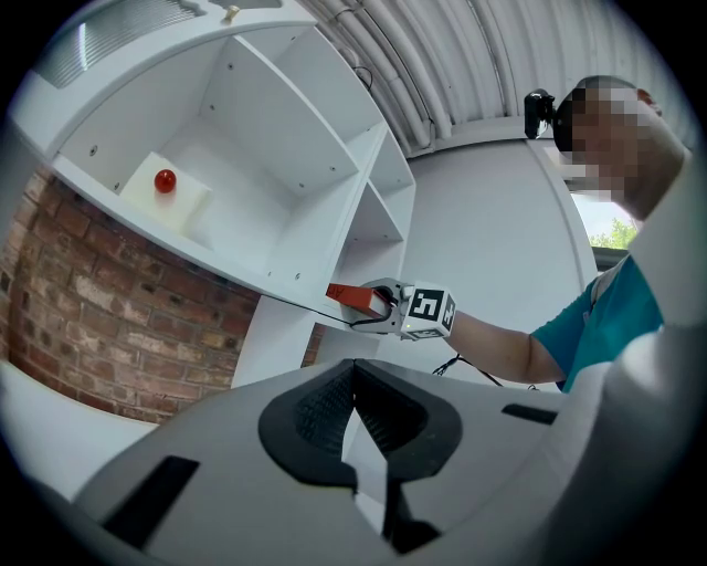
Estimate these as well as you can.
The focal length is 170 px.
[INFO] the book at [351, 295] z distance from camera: 12 in
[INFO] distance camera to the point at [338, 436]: 3 in
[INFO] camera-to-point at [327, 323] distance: 12 in
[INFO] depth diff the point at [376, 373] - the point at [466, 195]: -31 in
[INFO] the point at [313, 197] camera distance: 17 in
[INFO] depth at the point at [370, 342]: 19 in
